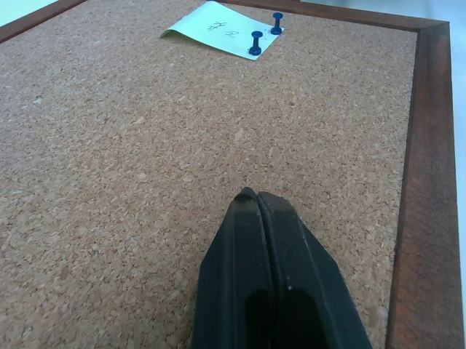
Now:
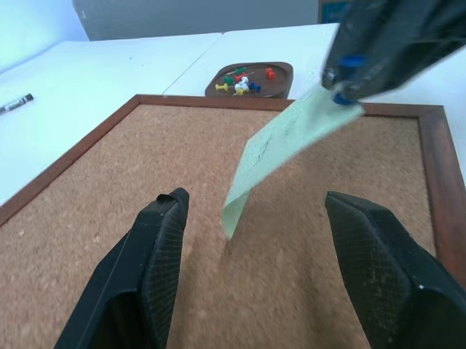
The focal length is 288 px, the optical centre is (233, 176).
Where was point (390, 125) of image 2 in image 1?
[387, 34]
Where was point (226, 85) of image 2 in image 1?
out of view
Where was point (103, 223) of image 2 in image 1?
[49, 88]
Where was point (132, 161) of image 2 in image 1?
[95, 36]
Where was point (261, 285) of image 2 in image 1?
[212, 157]
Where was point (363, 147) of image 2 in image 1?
[353, 50]
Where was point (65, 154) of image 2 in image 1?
[16, 21]
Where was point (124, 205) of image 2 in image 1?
[77, 74]
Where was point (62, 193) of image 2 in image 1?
[6, 56]
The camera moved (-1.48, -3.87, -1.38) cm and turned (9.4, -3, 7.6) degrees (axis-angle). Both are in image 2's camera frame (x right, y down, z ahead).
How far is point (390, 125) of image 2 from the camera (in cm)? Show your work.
Same point in image 1: (387, 34)
Lens distortion: small
Corrected for the turn = (387, 34) rotated by (-9.4, 3, -7.6) degrees = (379, 67)
Shift in y = 67 - 125 = -58 px
Pixels from centre = 67 - 176 = -109 px
Depth = (focal length × move down - pixels from centre × move ahead) / shift = (288 × (-3.87) - (-109) × (-1.38)) / (-58) = (-1114.56 - 150.42) / (-58) = -1264.98 / (-58) = 21.8 cm
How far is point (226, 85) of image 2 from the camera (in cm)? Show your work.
Same point in image 1: out of view, so can't triangulate
Estimated depth ≈ 29.8 cm
